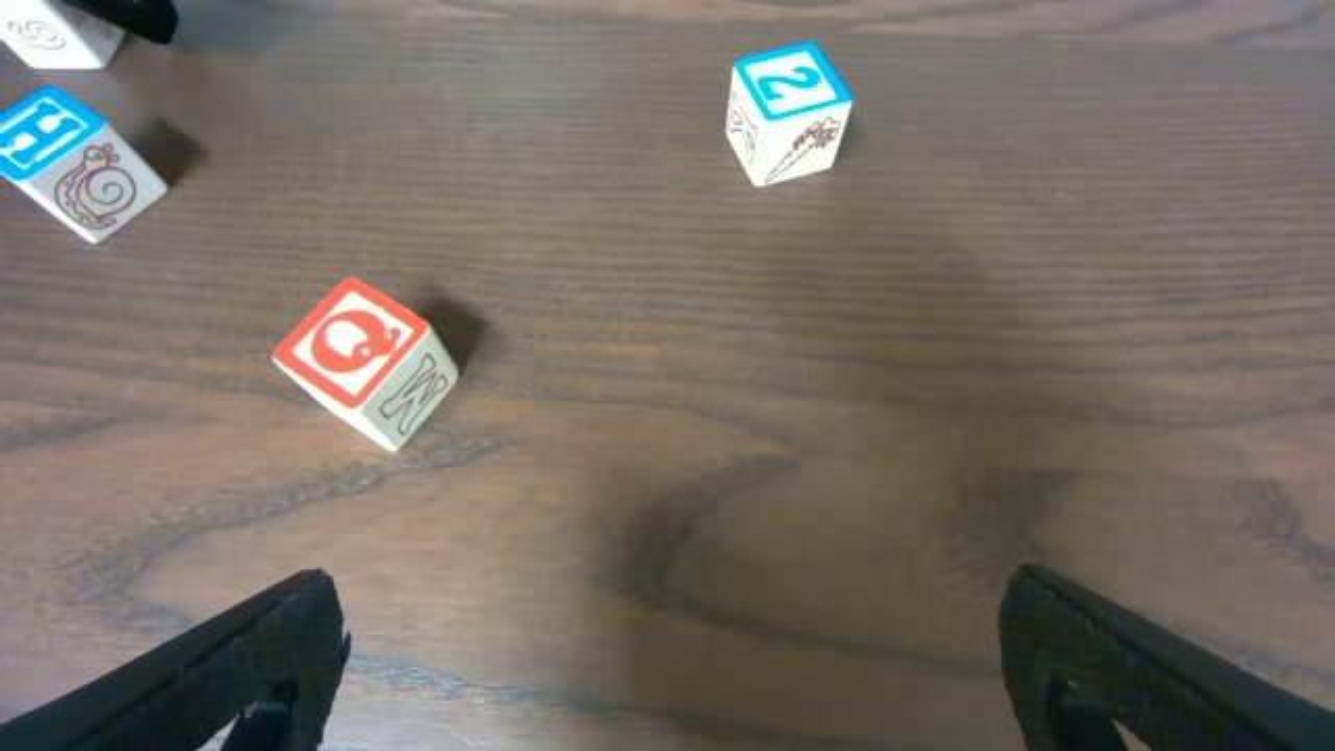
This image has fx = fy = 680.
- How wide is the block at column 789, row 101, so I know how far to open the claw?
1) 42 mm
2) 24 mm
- 1
